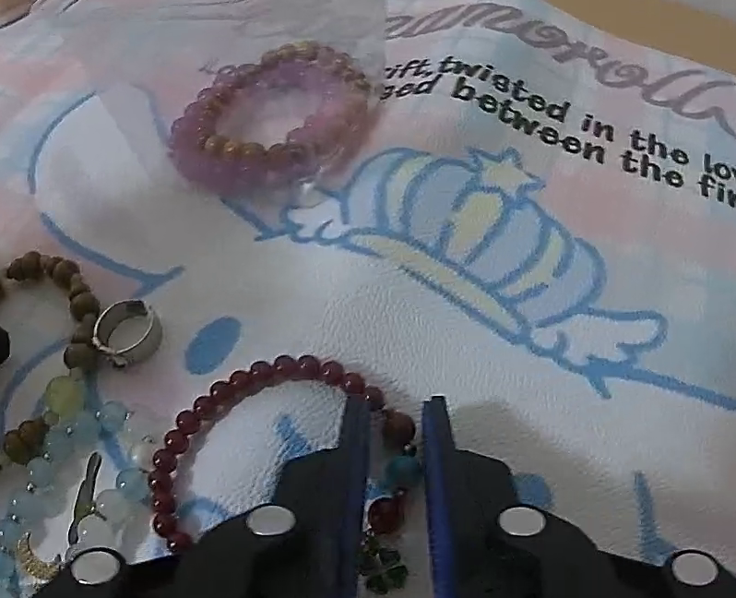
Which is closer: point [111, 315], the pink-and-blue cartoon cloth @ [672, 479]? the pink-and-blue cartoon cloth @ [672, 479]
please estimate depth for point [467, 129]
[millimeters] 181 mm
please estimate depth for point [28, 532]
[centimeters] 11.9 cm
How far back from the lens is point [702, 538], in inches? 4.3 in
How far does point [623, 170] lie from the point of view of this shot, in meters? 0.179 m
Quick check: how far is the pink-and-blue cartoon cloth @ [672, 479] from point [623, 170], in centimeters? 10.8 cm
